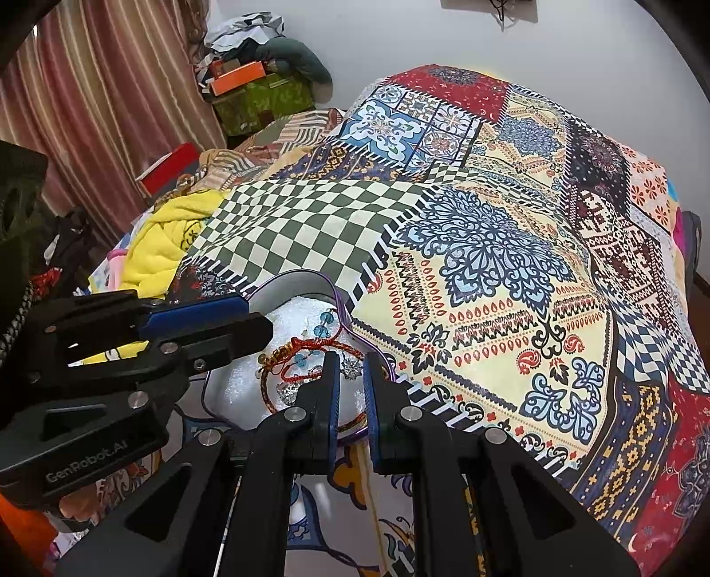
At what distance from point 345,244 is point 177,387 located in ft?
0.45

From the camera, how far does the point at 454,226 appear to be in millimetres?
172

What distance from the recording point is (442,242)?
15.9 centimetres

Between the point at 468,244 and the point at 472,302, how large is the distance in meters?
0.04

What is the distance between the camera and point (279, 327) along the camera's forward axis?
15.2 centimetres

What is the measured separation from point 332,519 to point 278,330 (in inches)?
4.34

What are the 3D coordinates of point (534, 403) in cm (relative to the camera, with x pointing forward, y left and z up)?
(10.4, -9.4, -5.4)

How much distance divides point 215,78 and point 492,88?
133.3 centimetres

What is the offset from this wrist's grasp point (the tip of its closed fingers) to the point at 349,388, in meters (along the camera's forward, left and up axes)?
(0.001, -0.001, -0.010)

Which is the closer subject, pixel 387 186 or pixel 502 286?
pixel 502 286

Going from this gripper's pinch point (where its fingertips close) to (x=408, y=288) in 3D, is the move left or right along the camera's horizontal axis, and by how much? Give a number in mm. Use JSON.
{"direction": "right", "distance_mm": 35}

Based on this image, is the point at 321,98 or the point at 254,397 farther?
the point at 321,98

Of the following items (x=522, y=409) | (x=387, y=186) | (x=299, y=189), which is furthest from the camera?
(x=299, y=189)

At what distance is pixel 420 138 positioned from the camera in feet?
1.28

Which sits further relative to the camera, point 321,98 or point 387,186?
point 321,98

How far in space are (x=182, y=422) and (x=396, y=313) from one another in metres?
0.15

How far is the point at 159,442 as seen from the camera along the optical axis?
0.197 ft

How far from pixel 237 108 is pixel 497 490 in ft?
5.36

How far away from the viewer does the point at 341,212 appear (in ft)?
0.62

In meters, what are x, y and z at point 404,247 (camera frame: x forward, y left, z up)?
(0.166, -0.036, 0.029)

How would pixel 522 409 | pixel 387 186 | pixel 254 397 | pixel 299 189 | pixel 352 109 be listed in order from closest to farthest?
pixel 522 409, pixel 254 397, pixel 387 186, pixel 299 189, pixel 352 109

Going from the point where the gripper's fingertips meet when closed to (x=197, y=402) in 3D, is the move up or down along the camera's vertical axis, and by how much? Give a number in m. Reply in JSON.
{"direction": "down", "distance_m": 0.035}

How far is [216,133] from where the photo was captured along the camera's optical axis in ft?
4.40

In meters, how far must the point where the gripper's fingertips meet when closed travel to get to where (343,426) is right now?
0.03

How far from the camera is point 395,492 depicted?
0.12m

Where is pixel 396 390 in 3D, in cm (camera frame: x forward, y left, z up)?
(9.3, -1.8, -3.5)

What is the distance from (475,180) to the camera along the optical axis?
0.25 meters
